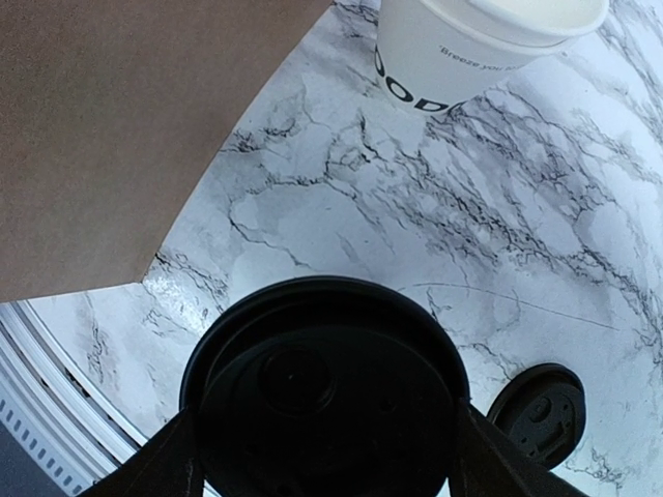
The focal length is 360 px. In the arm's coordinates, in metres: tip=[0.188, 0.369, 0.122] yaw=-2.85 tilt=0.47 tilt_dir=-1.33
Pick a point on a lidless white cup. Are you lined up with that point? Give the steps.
Lidless white cup: at (442, 51)
Spot straight below the gripper: (327, 426)
Gap right in the picture ≈ 0.047 m
Gap up in the picture ≈ 0.126 m
Picture right, in the arm's axes = (cos(yaw), sin(yaw)) = (cos(-2.85), sin(-2.85)) = (-0.958, -0.287)
Picture up, in the arm's axes = (-sin(yaw), cos(yaw)) = (0.287, -0.958)
Move = gap right × picture right + gap up × picture up = 0.047 × (-0.958, -0.287) + 0.126 × (0.287, -0.958) = (-0.009, -0.134) m
Target = tip + move = (0.188, 0.369) + (-0.009, -0.134) = (0.179, 0.235) m
Distance to move = √((-0.009)² + (-0.134)²) = 0.134 m
Lined up (within 0.02 m)? 0.134 ≥ 0.02, so no
